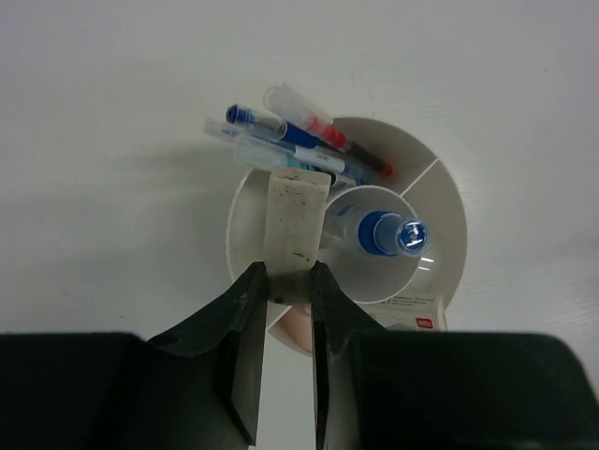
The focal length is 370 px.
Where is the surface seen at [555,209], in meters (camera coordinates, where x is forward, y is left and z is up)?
(0.334, -0.234, 0.019)

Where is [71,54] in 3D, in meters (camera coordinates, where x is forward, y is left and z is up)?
(0.265, 0.169, 0.128)

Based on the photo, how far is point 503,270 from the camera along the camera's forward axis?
328 mm

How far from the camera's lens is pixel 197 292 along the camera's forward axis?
287mm

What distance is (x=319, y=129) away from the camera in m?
0.19

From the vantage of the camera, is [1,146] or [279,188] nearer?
[279,188]

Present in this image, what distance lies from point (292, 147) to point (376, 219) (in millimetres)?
57

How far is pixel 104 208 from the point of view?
0.27m

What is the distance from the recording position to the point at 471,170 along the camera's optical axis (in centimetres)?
31.9

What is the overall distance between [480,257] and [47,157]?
0.36m

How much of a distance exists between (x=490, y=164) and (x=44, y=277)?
375 millimetres

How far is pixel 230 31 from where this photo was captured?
0.28m

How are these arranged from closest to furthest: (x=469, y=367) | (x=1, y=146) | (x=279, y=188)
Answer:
(x=469, y=367) < (x=279, y=188) < (x=1, y=146)

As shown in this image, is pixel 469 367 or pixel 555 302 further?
pixel 555 302

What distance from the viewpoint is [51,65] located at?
263 millimetres

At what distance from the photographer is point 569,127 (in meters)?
0.33

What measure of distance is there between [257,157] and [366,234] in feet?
0.21
